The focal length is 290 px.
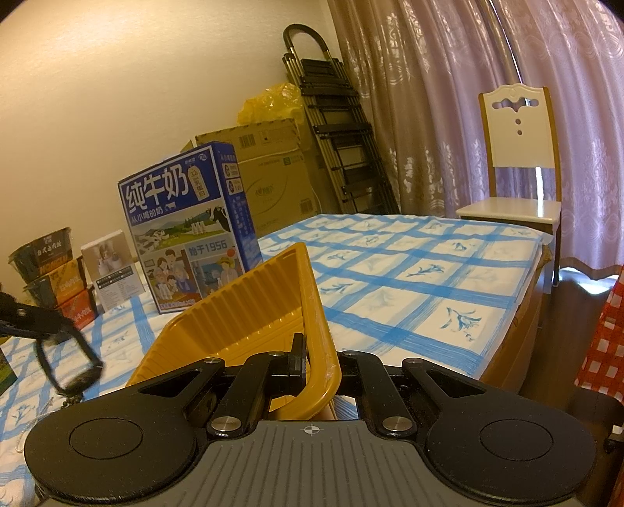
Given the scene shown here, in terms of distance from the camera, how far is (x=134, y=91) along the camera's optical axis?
1002 millimetres

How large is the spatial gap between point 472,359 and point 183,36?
5.774ft

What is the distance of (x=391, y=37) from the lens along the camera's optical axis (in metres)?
1.218

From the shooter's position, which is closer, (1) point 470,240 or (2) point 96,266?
(1) point 470,240

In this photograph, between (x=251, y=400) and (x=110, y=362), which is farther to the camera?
(x=110, y=362)

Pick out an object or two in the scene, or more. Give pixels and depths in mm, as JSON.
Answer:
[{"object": "checked bench", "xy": [409, 273], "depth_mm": 441}]

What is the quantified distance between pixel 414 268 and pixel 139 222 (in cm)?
48.7

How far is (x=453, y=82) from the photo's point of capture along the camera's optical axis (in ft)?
3.678

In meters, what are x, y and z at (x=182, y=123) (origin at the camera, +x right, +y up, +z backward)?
(-0.618, 0.702, -1.175)

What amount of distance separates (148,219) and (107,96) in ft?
3.539

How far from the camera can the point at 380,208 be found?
1773mm

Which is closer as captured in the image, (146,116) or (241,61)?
(146,116)

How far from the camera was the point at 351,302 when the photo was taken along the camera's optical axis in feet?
1.322

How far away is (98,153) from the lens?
969mm

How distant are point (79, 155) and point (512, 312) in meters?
1.515

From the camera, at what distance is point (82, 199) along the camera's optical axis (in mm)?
960

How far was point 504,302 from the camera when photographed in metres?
0.290

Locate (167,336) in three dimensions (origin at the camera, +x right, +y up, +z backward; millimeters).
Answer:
(-159, -74, -288)
